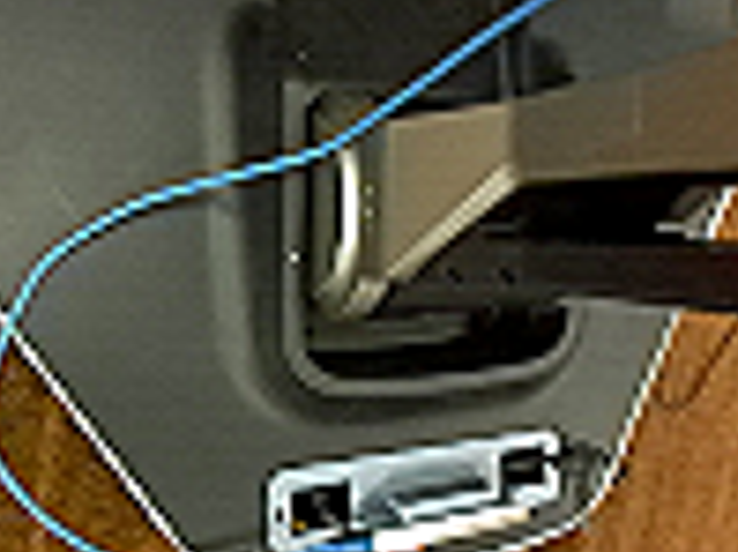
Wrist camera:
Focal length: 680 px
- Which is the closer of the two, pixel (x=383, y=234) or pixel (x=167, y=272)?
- pixel (x=383, y=234)
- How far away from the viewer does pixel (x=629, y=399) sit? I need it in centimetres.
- 52.8 cm
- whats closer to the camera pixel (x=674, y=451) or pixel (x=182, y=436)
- pixel (x=182, y=436)
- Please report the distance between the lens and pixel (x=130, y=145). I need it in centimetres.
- 37.5 cm
